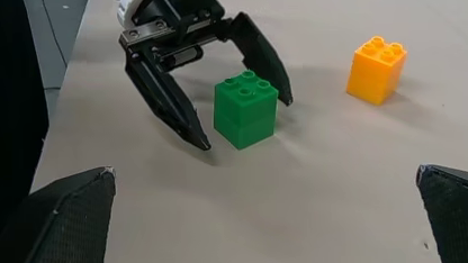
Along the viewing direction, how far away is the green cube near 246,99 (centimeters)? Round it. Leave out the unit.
27
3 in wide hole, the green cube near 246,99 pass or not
yes
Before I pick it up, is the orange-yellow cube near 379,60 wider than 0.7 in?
yes
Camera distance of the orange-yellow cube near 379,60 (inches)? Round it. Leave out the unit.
13
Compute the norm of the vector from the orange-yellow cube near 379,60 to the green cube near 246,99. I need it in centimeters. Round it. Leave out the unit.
11
